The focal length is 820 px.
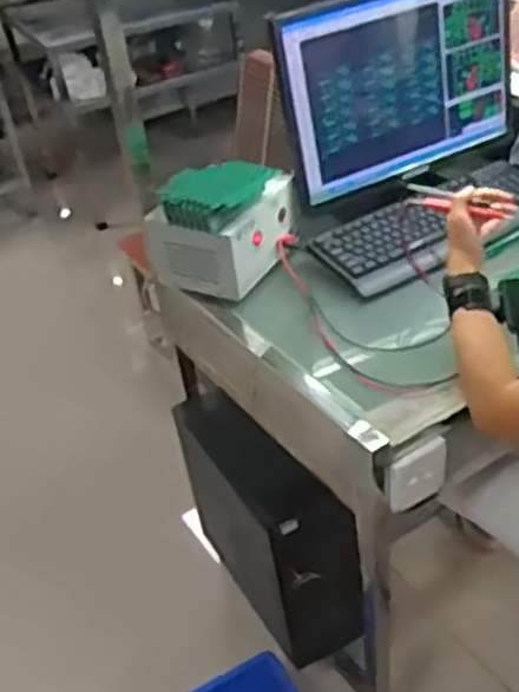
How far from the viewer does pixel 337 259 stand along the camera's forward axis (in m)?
1.283

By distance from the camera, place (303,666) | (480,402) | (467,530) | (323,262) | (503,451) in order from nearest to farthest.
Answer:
(480,402) < (503,451) < (323,262) < (303,666) < (467,530)

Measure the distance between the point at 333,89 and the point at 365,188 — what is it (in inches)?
6.43

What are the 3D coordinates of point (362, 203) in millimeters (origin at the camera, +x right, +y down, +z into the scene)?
(174, -233, 1386)

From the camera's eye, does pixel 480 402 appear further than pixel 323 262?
No

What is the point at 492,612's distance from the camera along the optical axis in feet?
5.031

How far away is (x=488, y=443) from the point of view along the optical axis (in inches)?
43.89

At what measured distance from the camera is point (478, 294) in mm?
1054

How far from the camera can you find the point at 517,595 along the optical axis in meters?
1.517

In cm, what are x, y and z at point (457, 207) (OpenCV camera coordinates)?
(26.1, -18.0, 108.4)

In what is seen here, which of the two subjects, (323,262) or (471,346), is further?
(323,262)

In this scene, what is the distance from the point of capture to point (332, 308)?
1280 millimetres

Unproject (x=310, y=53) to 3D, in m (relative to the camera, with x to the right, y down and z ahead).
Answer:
(0.080, -0.429, 1.277)

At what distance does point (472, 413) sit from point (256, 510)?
49.1 centimetres

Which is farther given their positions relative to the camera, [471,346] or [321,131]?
[321,131]

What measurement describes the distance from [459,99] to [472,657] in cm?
101.9

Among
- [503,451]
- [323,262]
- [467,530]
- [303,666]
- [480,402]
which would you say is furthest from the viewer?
[467,530]

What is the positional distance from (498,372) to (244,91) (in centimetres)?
163.9

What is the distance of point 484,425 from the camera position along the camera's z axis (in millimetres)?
1011

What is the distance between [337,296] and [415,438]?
341 millimetres

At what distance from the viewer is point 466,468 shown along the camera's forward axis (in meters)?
1.112

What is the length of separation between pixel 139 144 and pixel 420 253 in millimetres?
466

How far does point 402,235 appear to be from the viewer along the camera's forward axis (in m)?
1.309
